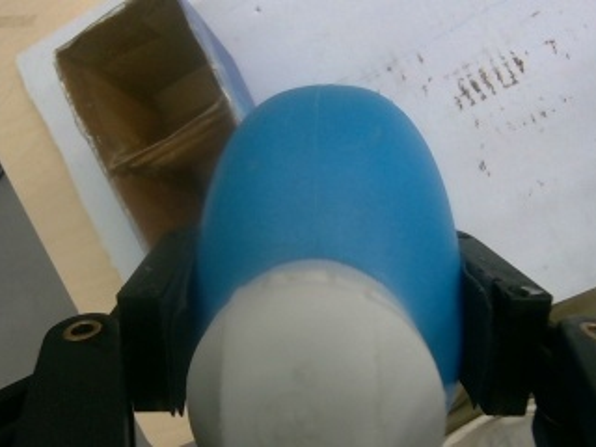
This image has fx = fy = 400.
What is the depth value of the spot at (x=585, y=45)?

40.2 centimeters

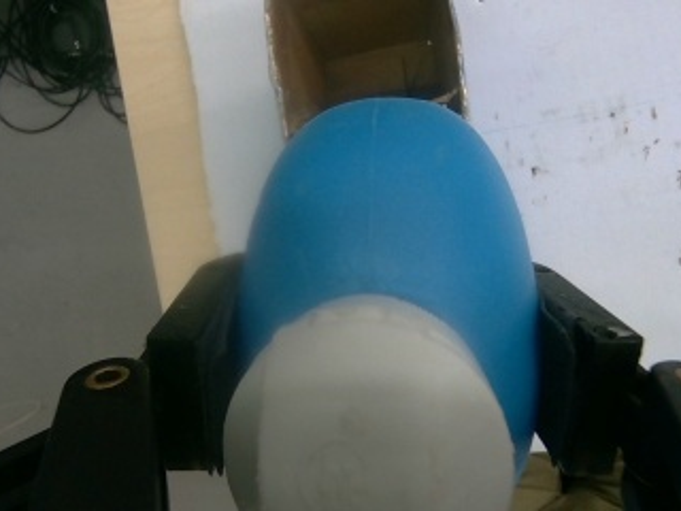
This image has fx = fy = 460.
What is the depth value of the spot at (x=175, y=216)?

47.7 centimeters

